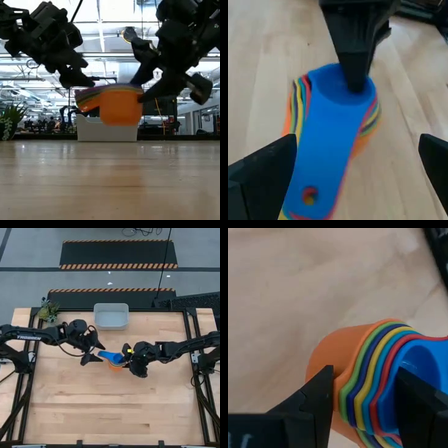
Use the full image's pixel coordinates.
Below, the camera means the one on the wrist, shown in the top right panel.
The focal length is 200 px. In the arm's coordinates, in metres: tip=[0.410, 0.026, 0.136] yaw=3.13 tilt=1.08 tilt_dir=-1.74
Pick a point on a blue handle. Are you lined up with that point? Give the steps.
Blue handle: pixel (325, 159)
Where the gripper would land if lowered straight down: (351, 156)
Offset right in the image: about -0.015 m
Offset up in the image: about -0.003 m
Image right, in the arm's axes = (cos(yaw), sin(yaw)) = (cos(3.13), sin(3.13)) = (-1.000, 0.012)
Image up, in the arm's axes = (-sin(yaw), cos(yaw)) = (-0.012, -1.000)
Move = offset right * image right + offset up * image up = -0.015 * (-1.000, 0.012) + (-0.003) * (-0.012, -1.000) = (0.015, 0.003) m
Goal = tip + move = (0.410, 0.026) + (0.015, 0.003) = (0.425, 0.029) m
Distance to move = sqrt(0.015^2 + 0.003^2) = 0.015 m
Lined up (within 0.02 m)? 0.015 < 0.02, so yes
